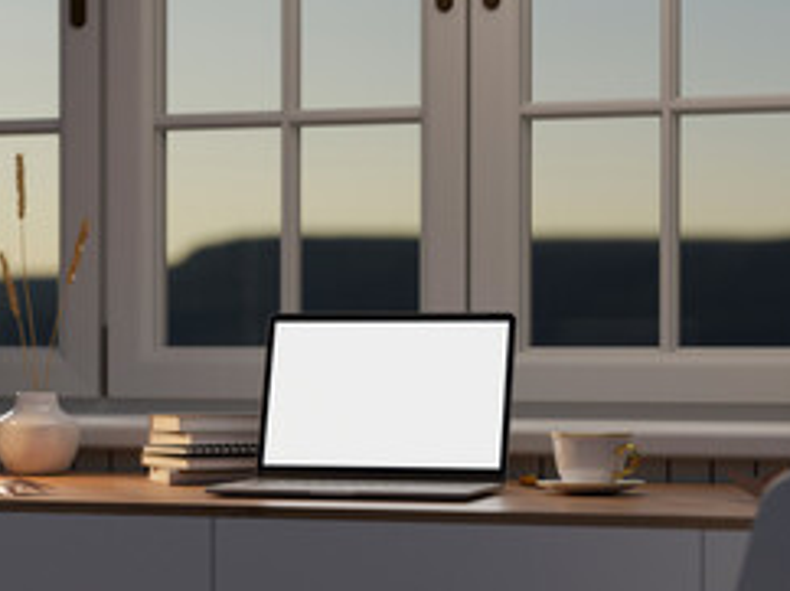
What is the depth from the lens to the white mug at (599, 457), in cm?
276.2
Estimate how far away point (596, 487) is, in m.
2.764
